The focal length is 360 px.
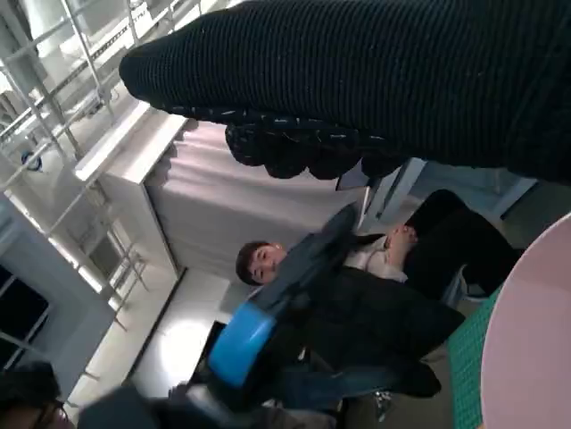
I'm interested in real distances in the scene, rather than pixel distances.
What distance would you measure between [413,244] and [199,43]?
3.734 feet

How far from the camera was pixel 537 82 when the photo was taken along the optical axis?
0.199 ft

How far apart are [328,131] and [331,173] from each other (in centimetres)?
5.5

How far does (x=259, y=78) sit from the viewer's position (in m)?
0.082

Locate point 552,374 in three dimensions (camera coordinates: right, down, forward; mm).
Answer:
(189, 113, 253)

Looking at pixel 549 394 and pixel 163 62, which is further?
pixel 549 394

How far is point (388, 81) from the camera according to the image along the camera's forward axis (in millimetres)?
73

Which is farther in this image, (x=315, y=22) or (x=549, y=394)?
(x=549, y=394)

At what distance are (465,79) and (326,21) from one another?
31mm

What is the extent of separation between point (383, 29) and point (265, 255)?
1260mm

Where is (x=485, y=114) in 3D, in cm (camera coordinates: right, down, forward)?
(3.8, -1.8, 6.7)

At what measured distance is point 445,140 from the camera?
73 mm

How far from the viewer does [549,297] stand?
10.12 inches

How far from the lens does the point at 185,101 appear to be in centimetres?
9.1

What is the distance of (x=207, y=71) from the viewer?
8.6 cm

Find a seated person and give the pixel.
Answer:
(357, 296)

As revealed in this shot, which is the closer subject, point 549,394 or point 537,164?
point 537,164

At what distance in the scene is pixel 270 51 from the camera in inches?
3.14
